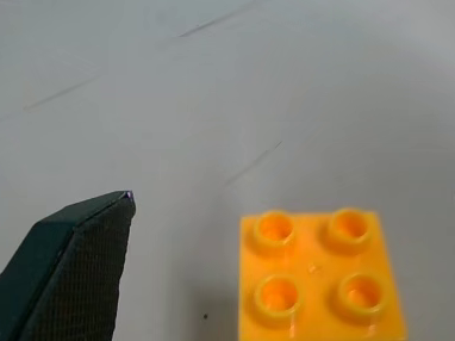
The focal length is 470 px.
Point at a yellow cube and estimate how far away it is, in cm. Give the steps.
Location: (319, 311)
Opposite edges: (239, 314), (402, 309)
Apparent span = sqrt((402 - 239)**2 + (314 - 309)**2) = 163 px
Physical span ~ 3.3 cm
Depth = focal length * physical span / apparent span = 470 * 3.3 / 163 = 9.5 cm
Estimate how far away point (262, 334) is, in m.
0.093
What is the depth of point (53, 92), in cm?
21.7
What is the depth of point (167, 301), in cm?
13.4
